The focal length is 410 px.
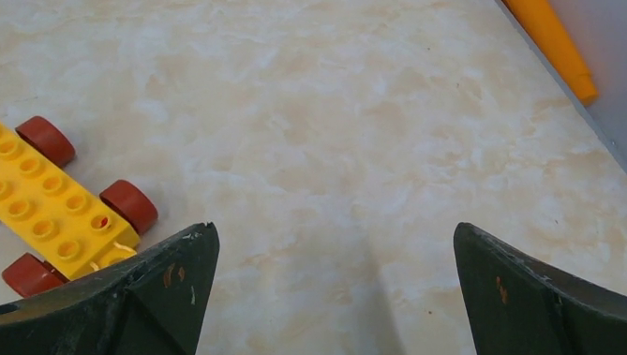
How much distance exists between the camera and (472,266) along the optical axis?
0.127 meters

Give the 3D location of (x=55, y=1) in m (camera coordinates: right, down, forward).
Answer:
(-0.190, -0.130, 0.311)

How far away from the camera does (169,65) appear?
28.4cm

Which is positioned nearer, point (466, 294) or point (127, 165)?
point (466, 294)

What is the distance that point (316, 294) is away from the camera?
8.04 inches

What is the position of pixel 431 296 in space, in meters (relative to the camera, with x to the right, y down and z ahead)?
(0.062, 0.062, 0.206)

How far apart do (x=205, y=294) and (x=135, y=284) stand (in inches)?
1.92

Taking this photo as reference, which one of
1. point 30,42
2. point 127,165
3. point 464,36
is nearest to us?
point 127,165

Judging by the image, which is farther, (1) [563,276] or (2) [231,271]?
(2) [231,271]

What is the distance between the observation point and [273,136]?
257 mm

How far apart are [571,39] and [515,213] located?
224 mm

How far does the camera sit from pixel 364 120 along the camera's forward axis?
26.9cm

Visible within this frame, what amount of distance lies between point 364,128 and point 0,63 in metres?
0.239

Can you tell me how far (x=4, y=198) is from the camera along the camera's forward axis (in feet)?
0.628

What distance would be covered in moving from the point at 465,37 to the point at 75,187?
296 mm

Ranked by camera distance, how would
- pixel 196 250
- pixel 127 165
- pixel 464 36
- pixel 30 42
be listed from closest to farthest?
pixel 196 250 < pixel 127 165 < pixel 30 42 < pixel 464 36

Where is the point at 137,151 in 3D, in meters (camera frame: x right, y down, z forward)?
(-0.102, -0.015, 0.244)

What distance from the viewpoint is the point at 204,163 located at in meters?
0.243

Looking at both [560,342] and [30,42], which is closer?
[560,342]

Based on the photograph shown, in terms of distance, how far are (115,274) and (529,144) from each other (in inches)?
10.35

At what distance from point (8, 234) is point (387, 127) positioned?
0.714ft

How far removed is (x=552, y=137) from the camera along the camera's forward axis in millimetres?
273

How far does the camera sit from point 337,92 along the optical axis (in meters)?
0.281
